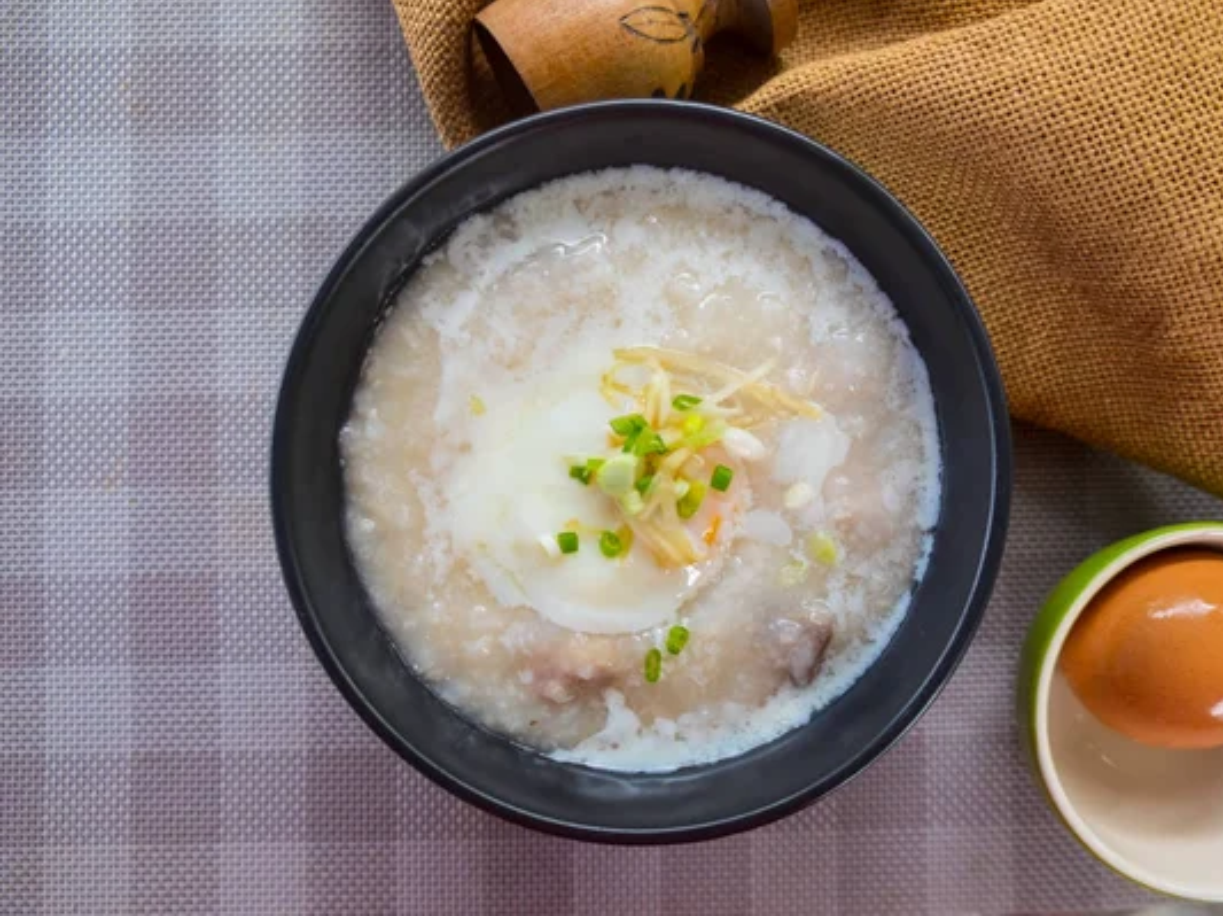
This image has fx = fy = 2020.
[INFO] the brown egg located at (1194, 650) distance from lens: 45.0 cm
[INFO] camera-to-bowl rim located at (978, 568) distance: 43.1 cm
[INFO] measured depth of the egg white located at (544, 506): 43.8 cm
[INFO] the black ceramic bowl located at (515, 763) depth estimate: 44.2 cm
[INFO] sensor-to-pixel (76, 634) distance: 49.6 cm
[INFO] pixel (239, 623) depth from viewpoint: 49.4 cm
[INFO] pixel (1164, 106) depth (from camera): 44.9 cm
